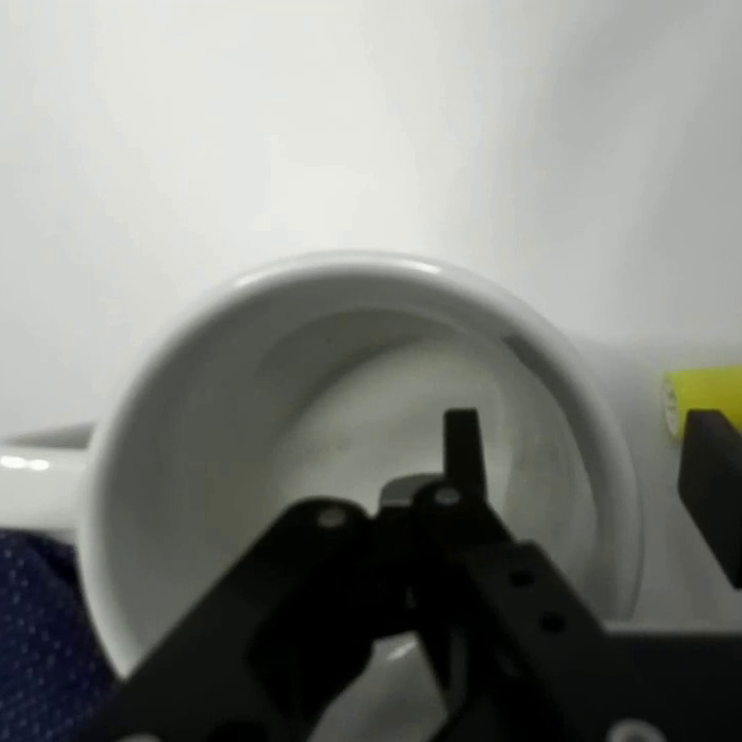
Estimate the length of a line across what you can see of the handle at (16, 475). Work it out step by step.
Real span: about 1.5 cm
Opposite edges: (12, 528), (19, 446)
Span in the image = sqrt((19 - 12)^2 + (528 - 446)^2) = 82 px
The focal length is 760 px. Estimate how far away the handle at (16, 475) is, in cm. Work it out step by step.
Distance = focal length * real span / span in the image = 760 * 1.5 / 82 = 13.9 cm
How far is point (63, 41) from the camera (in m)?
0.206
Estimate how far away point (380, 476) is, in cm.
21.0
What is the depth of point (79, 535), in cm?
12.7
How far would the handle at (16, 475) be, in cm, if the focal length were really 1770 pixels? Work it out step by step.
Distance = focal length * real span / span in the image = 1770 * 1.5 / 82 = 32.4 cm
